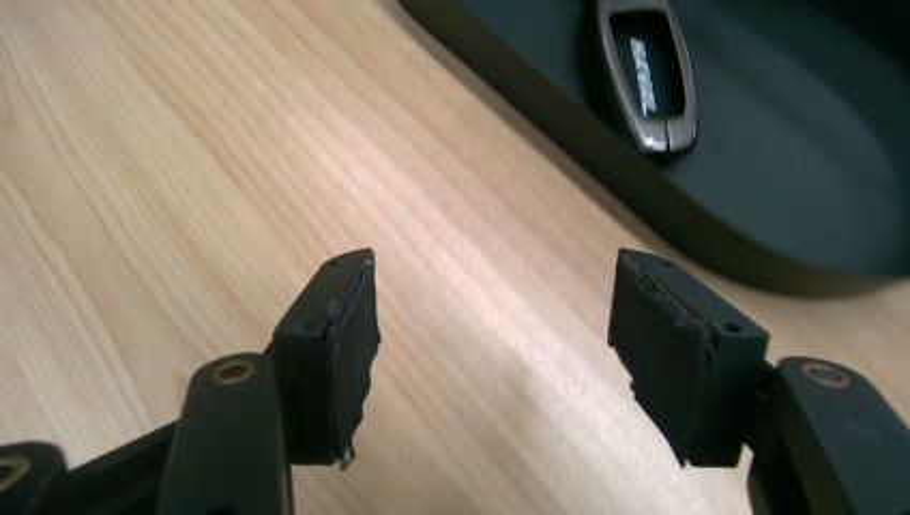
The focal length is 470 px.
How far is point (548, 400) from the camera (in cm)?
16.1
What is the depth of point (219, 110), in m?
0.20
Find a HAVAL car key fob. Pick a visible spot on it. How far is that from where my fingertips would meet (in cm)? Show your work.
Where the fingertips would meet: pixel (491, 284), depth ≈ 11.2 cm
HAVAL car key fob: pixel (636, 52), depth ≈ 19.1 cm
Forward = object depth - fingertip depth = 19.1 - 11.2 = 7.9 cm
Right of the fingertips ≈ 6.6 cm
Down from the fingertips ≈ -9.1 cm
Straight-line distance = √(forward² + right² + down²) = √(7.9² + 6.6² + (-9.1)²) = 13.7 cm
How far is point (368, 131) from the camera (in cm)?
19.7
